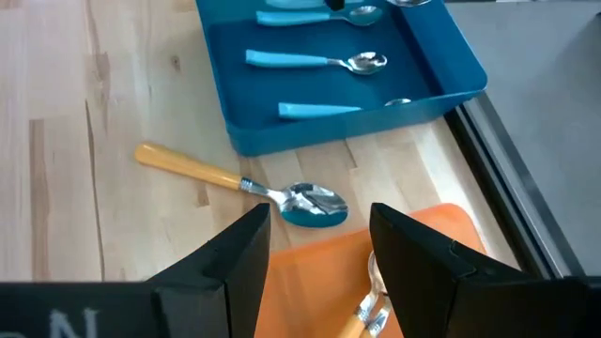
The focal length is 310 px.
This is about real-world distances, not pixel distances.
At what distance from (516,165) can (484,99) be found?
0.366m

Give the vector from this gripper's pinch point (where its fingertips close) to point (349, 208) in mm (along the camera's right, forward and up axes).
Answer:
(37, 177, -22)

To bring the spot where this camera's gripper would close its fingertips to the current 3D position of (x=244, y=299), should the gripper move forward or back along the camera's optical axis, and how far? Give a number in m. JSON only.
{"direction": "back", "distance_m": 0.039}

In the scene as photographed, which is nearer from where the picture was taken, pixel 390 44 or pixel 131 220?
pixel 131 220

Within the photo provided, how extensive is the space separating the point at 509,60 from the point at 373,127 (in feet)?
6.049

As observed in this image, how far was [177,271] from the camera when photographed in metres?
0.061

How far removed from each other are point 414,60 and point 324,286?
0.281 meters

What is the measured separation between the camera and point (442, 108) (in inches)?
11.86

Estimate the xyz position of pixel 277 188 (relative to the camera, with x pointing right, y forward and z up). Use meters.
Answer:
(-0.020, 0.281, -0.020)

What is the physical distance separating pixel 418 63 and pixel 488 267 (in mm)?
349

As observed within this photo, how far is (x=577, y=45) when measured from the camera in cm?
184.3

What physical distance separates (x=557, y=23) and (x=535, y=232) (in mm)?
2314

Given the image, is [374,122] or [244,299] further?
[374,122]

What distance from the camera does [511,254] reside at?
0.981ft

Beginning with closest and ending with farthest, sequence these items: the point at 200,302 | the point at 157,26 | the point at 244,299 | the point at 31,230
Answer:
the point at 200,302, the point at 244,299, the point at 31,230, the point at 157,26

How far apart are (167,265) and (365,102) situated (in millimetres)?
248

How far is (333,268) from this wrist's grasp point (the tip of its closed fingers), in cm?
17.0

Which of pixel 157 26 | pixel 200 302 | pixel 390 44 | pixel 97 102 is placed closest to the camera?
pixel 200 302

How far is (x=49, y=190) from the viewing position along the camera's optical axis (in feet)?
0.798

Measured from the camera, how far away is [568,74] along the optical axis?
173.0 centimetres

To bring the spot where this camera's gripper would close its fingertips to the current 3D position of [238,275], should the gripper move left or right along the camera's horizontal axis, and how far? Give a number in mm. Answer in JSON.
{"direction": "left", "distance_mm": 23}

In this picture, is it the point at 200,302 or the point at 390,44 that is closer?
the point at 200,302

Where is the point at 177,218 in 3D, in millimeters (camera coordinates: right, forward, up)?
(-102, 254, -44)

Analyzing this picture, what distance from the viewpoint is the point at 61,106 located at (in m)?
0.270

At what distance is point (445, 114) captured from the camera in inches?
13.77

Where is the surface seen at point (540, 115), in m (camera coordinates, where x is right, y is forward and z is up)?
(1.251, 1.572, 0.259)

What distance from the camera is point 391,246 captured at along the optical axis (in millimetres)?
90
